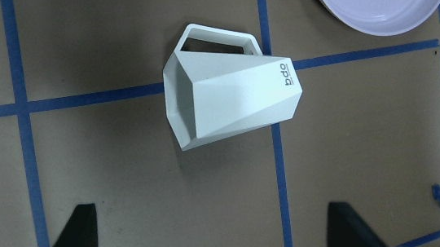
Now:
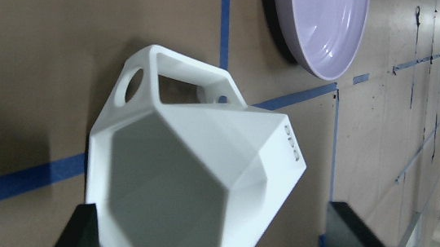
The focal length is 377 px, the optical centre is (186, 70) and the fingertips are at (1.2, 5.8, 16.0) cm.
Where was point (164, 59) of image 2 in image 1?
[201, 31]
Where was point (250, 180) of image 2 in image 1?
[218, 83]
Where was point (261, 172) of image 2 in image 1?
[232, 81]
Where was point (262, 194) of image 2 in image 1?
[233, 94]
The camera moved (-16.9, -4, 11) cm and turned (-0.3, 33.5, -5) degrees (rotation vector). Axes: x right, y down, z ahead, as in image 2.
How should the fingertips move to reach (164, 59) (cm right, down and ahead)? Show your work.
Same point in image 1: (201, 31)
Lens distortion: small
Corrected for the turn = (201, 31) rotated by (0.3, -33.5, 5) degrees = (-38, 13)
Parallax in x = -38 − 164 = -202 px
Pixels from centre = -38 − 186 = -224 px
Depth = (focal length × move right − pixels from centre × move ahead) / parallax = (377 × (-16.9) − (-224) × 11) / (-202) = (-6371.3 − (-2464)) / (-202) = -3907.3 / (-202) = 19.3 cm
Right of the camera = (x − centre x) × depth / focal length = (164 − 186) × 19.3 / 377 = -1.1 cm
Down from the camera = (y − centre y) × depth / focal length = (59 − 70) × 19.3 / 377 = -0.6 cm
From the fingertips = (right, down, depth) − fingertips = (-1.1, -0.6, 19.3) − (1.2, 5.8, 16.0) = (-2.3, -6.4, 3.3) cm
Between the fingers? no
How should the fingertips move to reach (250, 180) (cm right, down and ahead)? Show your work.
Same point in image 1: (218, 83)
Lens distortion: small
Corrected for the turn = (218, 83) rotated by (0.3, -33.5, 5) degrees = (-21, 75)
Parallax in x = -21 − 250 = -271 px
Pixels from centre = -21 − 186 = -207 px
Depth = (focal length × move right − pixels from centre × move ahead) / parallax = (377 × (-16.9) − (-207) × 11) / (-271) = (-6371.3 − (-2277)) / (-271) = -4094.3 / (-271) = 15.1 cm
Right of the camera = (x − centre x) × depth / focal length = (250 − 186) × 15.1 / 377 = 2.6 cm
Down from the camera = (y − centre y) × depth / focal length = (180 − 70) × 15.1 / 377 = 4.4 cm
From the fingertips = (right, down, depth) − fingertips = (2.6, 4.4, 15.1) − (1.2, 5.8, 16.0) = (1.4, -1.4, -0.9) cm
Between the fingers? maybe
